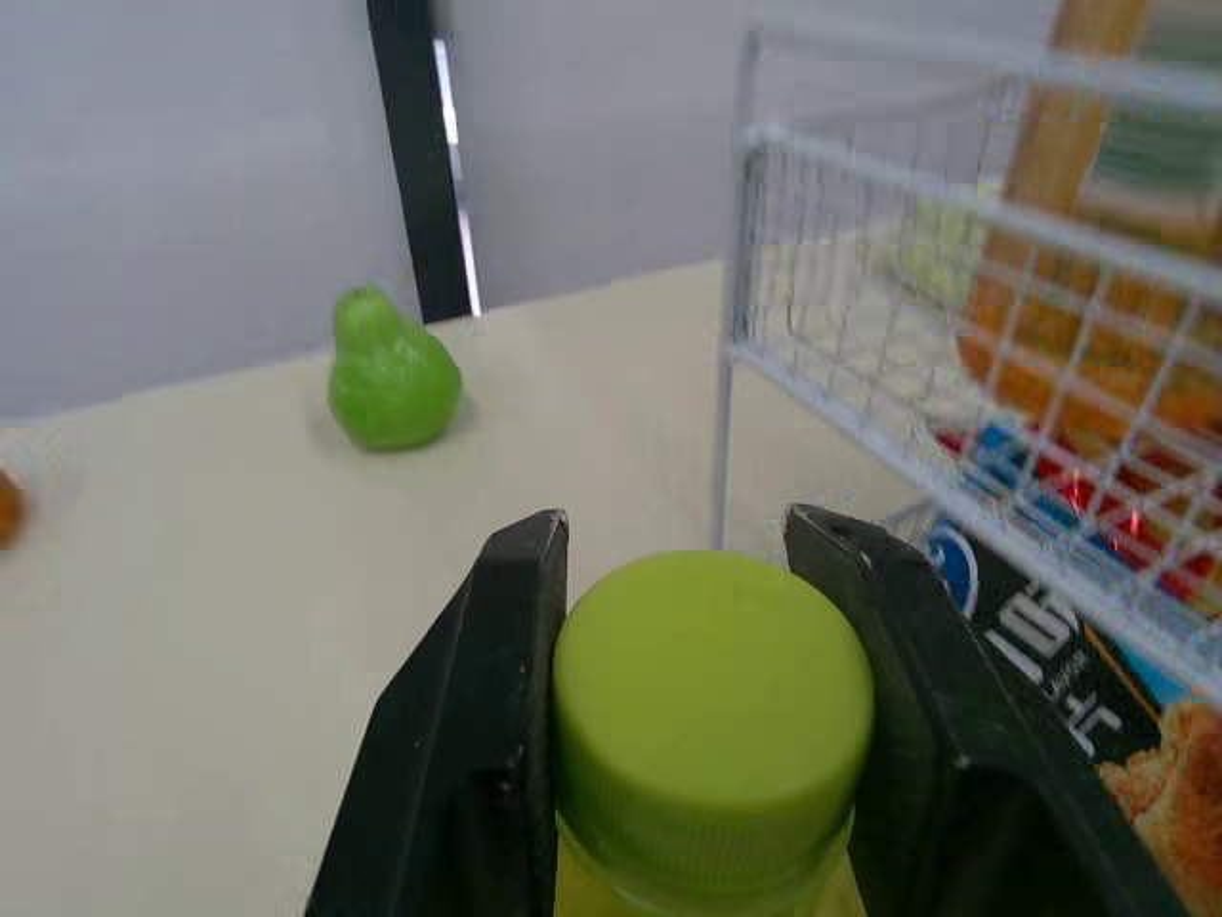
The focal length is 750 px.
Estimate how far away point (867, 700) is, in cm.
6.7
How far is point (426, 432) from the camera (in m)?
0.409
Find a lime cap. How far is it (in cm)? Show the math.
Pixel: (713, 707)
Endpoints: (558, 733), (871, 733)
Size in pixels = 871 − 558 = 313 px
True size ≈ 2.8 cm
Depth = focal length × true size ÷ size in pixels = 750 × 2.8 ÷ 313 = 6.7 cm
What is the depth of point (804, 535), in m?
0.087
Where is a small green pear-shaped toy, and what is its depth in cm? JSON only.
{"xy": [392, 373], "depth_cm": 39.6}
